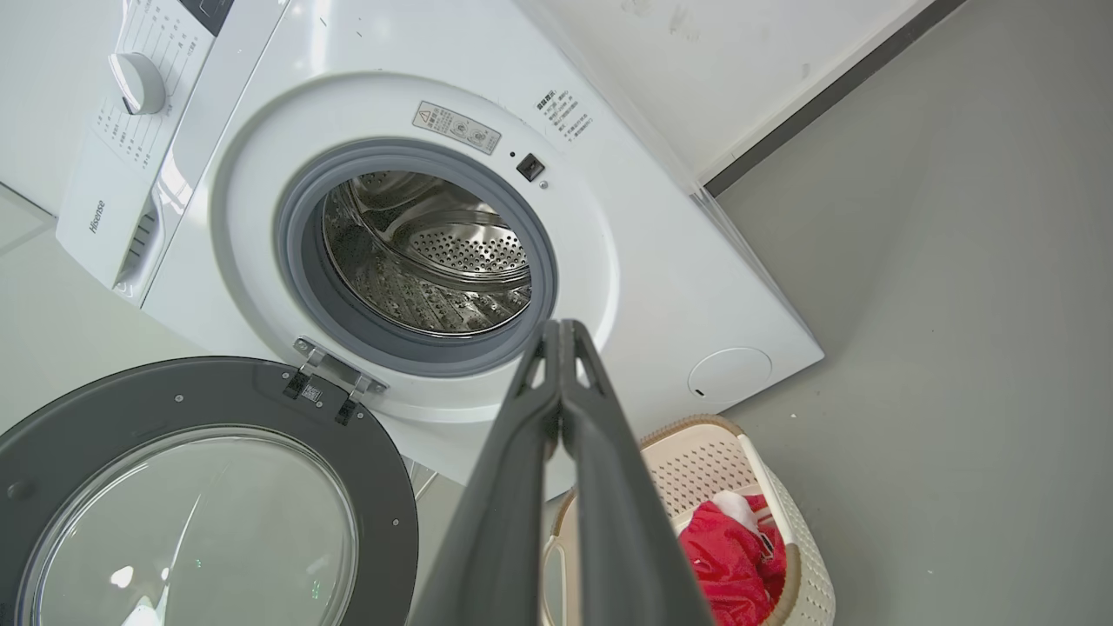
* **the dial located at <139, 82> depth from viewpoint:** 0.387 metres
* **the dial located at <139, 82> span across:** 0.038 metres
